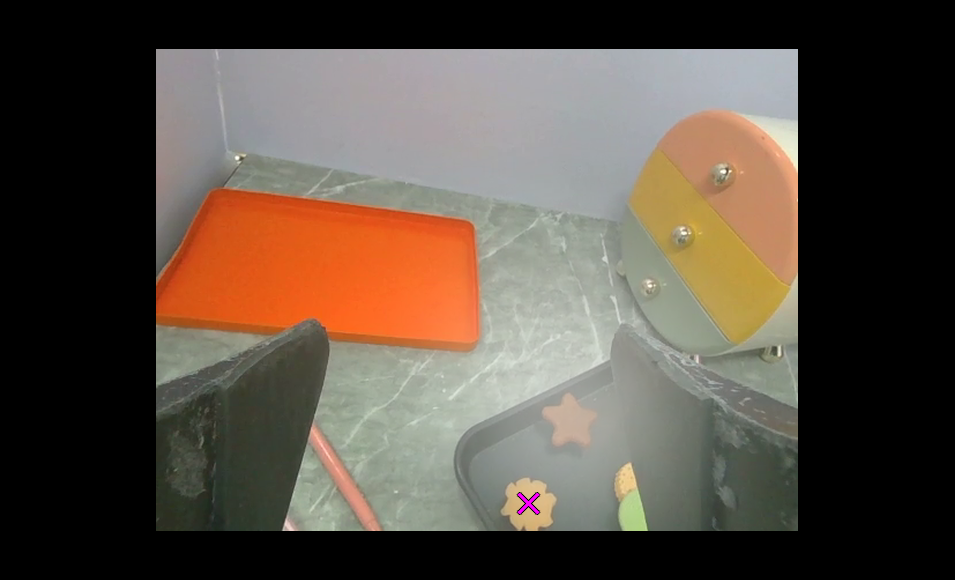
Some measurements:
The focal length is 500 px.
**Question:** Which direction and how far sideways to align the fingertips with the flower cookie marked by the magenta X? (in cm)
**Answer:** 3.9 to the right

